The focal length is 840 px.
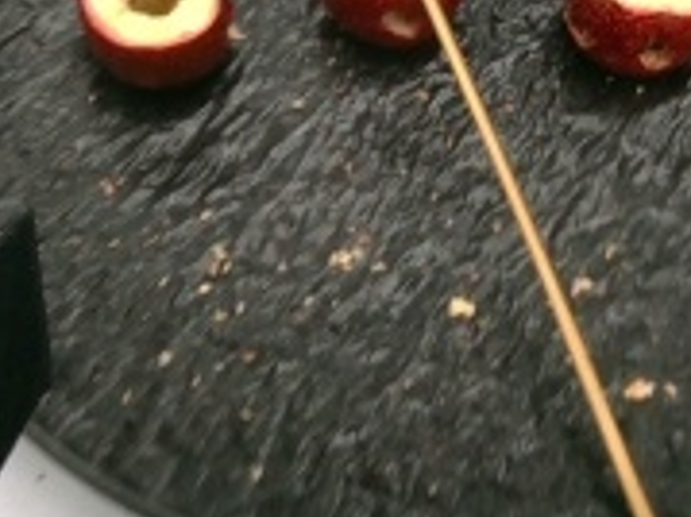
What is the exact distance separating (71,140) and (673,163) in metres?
0.118

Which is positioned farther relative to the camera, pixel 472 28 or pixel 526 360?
pixel 472 28

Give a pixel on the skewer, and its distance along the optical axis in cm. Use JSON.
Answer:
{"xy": [526, 225], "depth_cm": 15.4}

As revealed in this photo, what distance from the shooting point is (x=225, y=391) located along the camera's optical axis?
0.462 ft

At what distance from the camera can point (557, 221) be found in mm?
162

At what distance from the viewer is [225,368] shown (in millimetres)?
143

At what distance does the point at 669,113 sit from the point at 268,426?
0.336ft

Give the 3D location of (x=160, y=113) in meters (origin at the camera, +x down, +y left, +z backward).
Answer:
(-0.029, 0.037, -0.166)

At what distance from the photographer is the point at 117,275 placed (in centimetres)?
14.9

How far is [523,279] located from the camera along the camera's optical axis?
15.6 centimetres

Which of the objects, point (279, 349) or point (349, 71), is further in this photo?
point (349, 71)

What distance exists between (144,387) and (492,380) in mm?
58

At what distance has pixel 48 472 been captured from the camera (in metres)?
0.151

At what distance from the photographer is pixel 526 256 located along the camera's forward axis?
0.520 feet

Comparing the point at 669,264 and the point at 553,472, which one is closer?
the point at 553,472

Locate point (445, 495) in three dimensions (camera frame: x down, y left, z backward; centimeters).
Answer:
(3.7, -1.5, -13.3)

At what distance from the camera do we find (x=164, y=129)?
0.164 metres

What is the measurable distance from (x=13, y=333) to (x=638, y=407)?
0.101 m
